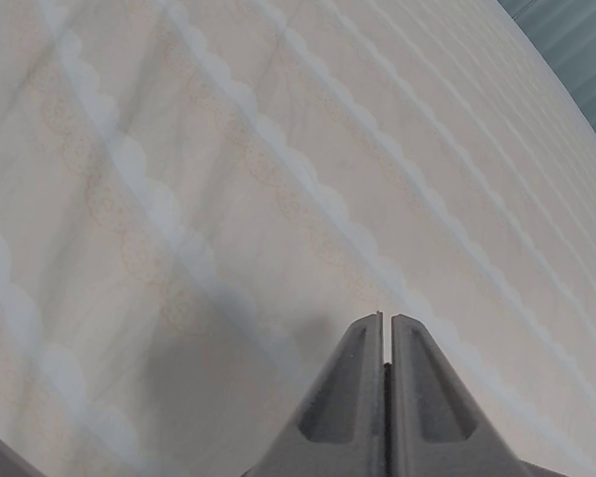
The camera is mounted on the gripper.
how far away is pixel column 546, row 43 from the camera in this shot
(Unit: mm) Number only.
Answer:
797
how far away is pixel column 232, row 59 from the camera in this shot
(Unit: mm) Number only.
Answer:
185
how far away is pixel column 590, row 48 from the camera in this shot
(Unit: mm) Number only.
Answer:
682
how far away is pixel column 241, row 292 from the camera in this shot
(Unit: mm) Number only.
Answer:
152
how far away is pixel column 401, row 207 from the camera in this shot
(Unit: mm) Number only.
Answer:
206
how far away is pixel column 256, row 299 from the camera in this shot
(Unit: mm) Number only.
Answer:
154
